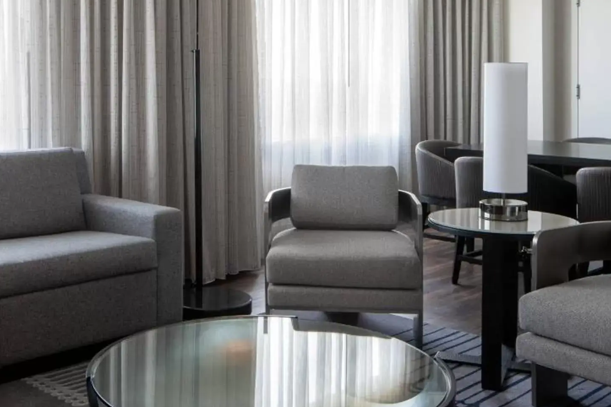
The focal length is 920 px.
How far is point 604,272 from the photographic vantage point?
17.0ft

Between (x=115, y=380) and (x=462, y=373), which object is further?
(x=462, y=373)

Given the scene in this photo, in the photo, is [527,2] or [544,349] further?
[527,2]

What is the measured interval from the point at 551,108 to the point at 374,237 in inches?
147

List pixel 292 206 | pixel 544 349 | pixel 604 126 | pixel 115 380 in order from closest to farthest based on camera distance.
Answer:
pixel 115 380 < pixel 544 349 < pixel 292 206 < pixel 604 126

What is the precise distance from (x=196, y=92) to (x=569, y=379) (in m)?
2.28

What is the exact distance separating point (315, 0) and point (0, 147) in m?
2.74

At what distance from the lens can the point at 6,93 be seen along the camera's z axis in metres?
4.62

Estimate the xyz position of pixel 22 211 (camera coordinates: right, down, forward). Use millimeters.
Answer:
(-1332, 39, 4225)

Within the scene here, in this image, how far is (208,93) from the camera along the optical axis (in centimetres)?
528

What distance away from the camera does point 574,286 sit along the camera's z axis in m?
3.26

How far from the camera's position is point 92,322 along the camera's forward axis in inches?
153

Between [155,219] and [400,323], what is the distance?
129 centimetres

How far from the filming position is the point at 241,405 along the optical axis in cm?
250

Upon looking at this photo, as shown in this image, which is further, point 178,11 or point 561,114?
point 561,114

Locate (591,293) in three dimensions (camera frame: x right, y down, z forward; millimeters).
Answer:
(948, 301, 3151)

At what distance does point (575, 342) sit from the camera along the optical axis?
3.09m

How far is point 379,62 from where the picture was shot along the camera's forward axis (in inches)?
280

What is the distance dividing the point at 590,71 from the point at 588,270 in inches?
110

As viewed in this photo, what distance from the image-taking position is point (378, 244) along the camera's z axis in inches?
163

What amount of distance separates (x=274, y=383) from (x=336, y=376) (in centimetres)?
20

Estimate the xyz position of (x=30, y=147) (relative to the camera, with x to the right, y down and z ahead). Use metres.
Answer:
(-1.43, -0.29, 4.67)

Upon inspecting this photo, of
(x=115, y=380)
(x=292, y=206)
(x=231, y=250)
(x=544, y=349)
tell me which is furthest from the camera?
(x=231, y=250)
